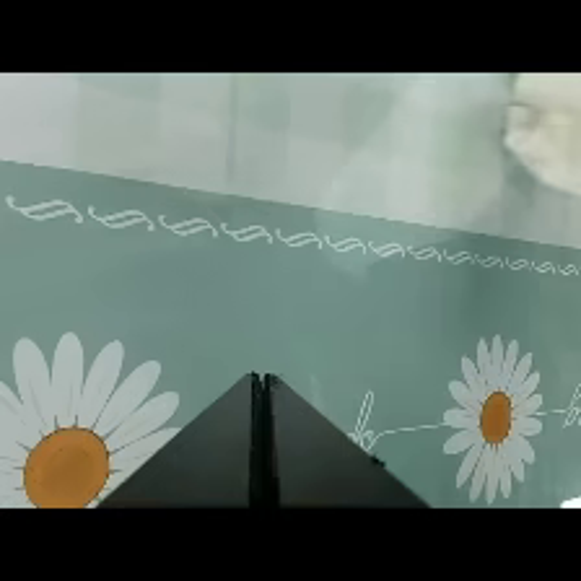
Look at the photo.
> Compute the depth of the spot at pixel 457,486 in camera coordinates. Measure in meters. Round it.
It's about 0.44 meters away.
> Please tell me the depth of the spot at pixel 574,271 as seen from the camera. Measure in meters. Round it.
Close to 0.52 meters.
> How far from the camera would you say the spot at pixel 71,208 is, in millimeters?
Close to 279 millimeters.
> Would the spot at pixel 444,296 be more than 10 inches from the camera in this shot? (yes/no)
yes
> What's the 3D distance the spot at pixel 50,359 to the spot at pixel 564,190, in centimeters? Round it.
42 centimeters or so.
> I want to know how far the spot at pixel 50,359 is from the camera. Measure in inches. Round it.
I'd estimate 11 inches.
